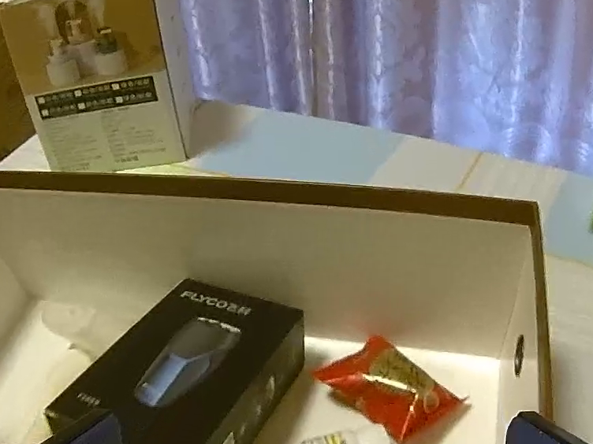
Vertical direction in the photo, the white-lined cardboard box @ (x=444, y=275) to the black carton @ (x=203, y=368): down.
With the black carton @ (x=203, y=368) as the reference, the white-lined cardboard box @ (x=444, y=275) lies to the right in the picture.
The black carton @ (x=203, y=368), compared to the red snack packet, appears on the left side in the image.
the on-screen vertical direction for getting the red snack packet to the white-lined cardboard box @ (x=444, y=275) is up
